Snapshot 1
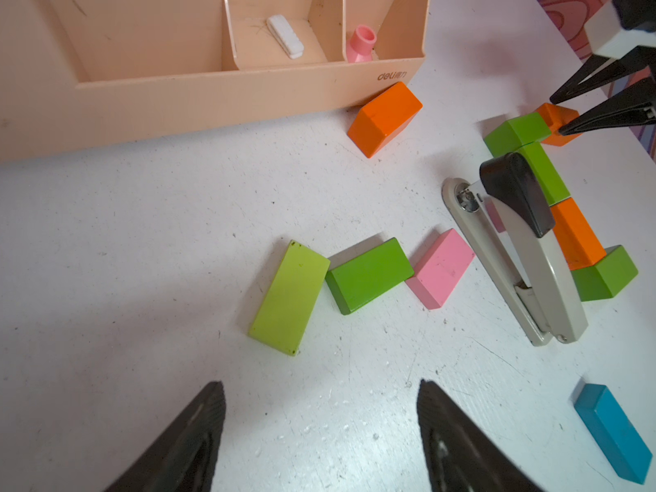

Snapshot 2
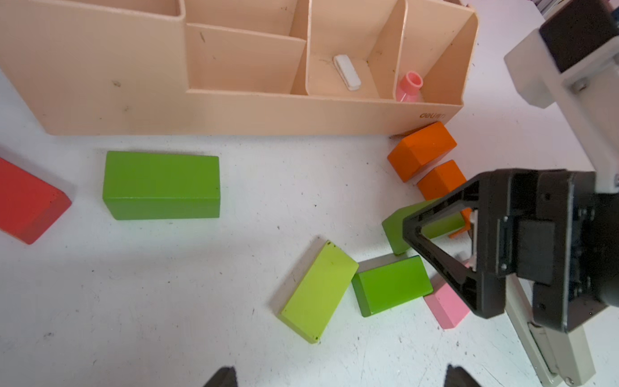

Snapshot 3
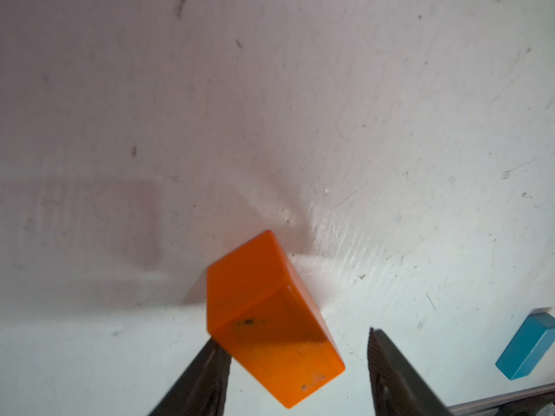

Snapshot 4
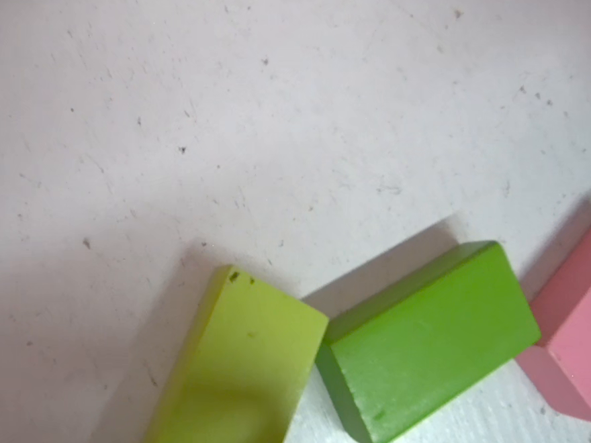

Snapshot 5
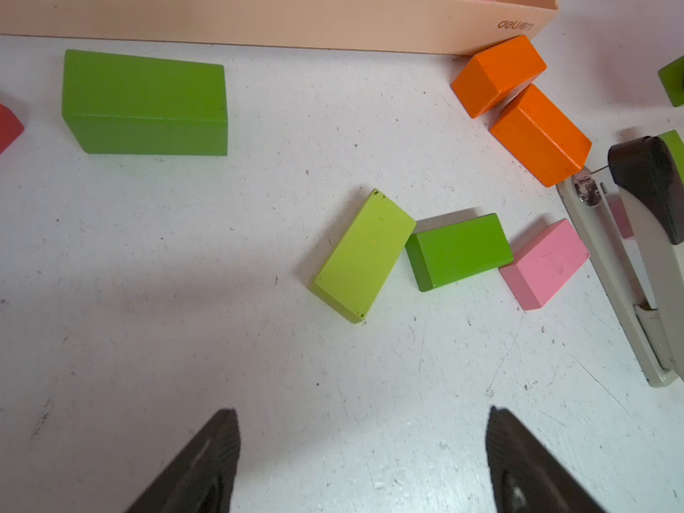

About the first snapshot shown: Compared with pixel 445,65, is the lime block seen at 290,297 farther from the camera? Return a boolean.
False
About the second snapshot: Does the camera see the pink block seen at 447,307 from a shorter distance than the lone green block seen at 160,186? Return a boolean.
False
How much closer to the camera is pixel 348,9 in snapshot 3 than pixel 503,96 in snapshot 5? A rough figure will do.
153 mm
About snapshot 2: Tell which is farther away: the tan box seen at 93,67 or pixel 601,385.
Pixel 601,385
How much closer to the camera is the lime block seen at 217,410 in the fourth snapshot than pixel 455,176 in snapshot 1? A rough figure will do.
165 mm
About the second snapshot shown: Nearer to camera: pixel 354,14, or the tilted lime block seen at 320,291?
The tilted lime block seen at 320,291
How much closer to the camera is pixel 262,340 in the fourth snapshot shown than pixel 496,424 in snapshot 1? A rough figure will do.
95 mm
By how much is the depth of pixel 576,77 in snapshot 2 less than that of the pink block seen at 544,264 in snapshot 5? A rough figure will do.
67 mm
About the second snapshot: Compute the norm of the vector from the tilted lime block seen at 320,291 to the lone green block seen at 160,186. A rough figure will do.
114 mm
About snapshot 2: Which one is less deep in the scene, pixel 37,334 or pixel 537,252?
Pixel 537,252
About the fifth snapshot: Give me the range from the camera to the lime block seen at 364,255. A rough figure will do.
177 mm
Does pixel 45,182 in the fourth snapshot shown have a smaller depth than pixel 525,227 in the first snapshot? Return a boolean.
True
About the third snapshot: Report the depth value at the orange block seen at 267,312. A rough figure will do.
80 mm
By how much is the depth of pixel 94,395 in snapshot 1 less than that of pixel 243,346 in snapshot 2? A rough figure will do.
54 mm
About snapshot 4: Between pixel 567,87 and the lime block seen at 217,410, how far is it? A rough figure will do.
157 mm
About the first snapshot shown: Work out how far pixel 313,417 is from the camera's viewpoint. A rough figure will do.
162 mm
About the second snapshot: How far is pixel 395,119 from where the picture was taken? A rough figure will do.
271 mm
